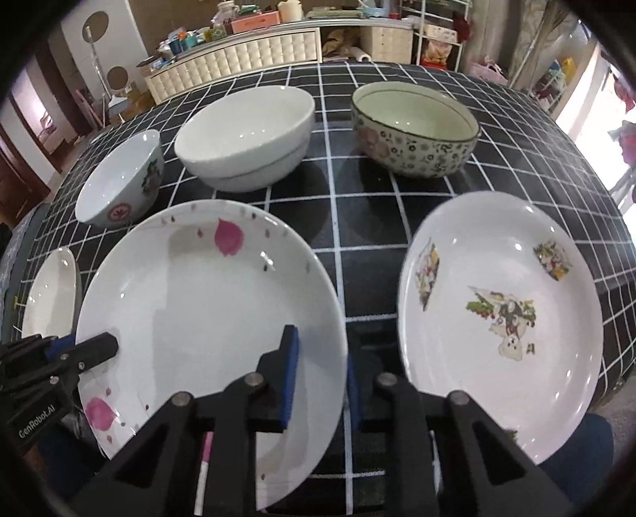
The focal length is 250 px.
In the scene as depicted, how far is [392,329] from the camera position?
0.417 ft

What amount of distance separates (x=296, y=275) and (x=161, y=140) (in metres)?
0.30

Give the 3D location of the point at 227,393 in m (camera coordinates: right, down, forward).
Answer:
(-0.029, 0.039, 0.066)

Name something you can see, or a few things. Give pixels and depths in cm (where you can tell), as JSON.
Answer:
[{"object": "plain white bowl", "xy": [247, 135], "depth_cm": 18.1}, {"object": "long quilted cabinet", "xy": [247, 60]}, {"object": "floral patterned bowl", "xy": [415, 127], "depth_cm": 17.9}]

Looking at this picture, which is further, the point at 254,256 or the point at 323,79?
the point at 323,79

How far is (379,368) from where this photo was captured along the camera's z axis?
84 millimetres

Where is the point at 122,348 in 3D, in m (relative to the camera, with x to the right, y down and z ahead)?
(-0.134, 0.054, 0.120)

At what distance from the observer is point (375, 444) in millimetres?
100

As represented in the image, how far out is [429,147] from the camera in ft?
0.40

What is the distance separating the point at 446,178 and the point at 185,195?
0.23 m

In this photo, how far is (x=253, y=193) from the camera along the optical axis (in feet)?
0.58

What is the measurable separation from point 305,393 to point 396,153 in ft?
0.48

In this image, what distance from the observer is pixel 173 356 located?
0.12 meters

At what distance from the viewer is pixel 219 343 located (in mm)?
126

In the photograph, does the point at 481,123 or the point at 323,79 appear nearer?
the point at 481,123

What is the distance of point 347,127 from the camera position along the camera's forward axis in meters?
0.21

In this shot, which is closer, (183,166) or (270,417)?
(270,417)

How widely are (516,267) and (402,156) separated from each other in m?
0.11
